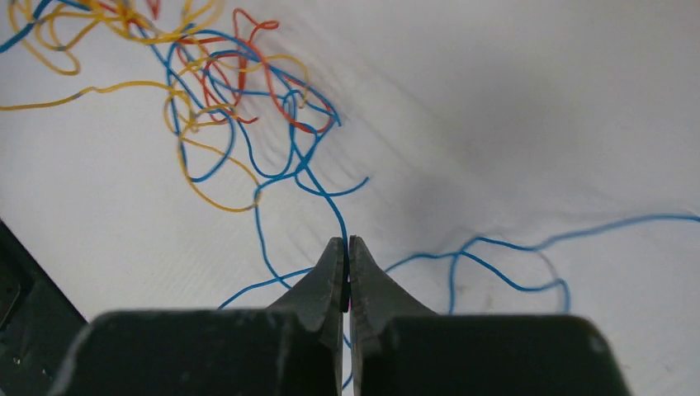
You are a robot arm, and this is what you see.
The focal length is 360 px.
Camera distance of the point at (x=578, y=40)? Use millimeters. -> 166
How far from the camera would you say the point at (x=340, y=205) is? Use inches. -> 8
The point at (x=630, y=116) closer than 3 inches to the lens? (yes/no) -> No.
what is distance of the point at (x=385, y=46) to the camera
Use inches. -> 8
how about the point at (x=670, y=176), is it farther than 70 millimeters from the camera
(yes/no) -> Yes.
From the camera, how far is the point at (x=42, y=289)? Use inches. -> 12
